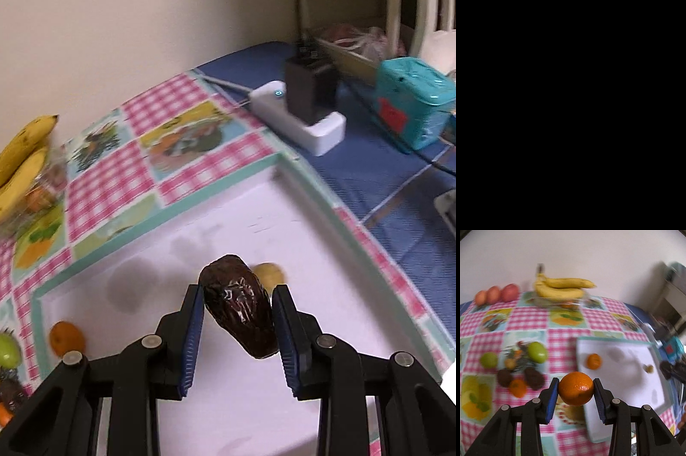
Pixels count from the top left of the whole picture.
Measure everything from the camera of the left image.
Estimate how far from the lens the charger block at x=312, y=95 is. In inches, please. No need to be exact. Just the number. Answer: 8
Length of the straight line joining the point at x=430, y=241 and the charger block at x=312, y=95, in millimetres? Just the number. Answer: 170
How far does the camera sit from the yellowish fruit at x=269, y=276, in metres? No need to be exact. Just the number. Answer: 0.18
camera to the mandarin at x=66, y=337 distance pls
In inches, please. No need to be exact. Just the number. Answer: 7
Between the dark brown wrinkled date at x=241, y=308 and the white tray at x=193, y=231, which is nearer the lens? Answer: dark brown wrinkled date
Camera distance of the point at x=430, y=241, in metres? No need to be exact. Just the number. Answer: 0.18
